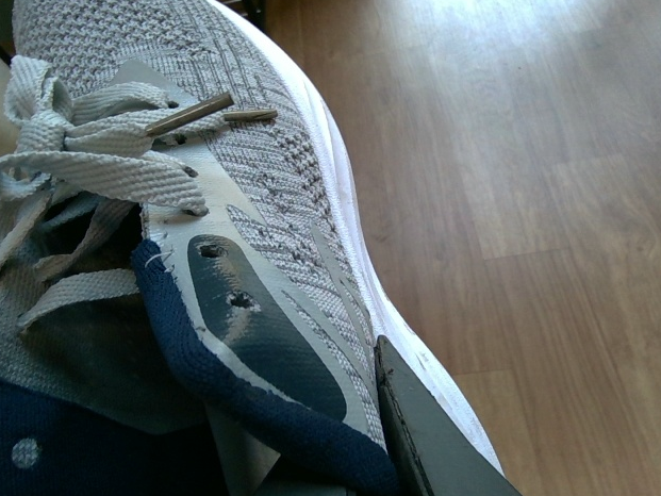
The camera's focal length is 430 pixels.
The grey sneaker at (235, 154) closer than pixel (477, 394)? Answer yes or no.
yes
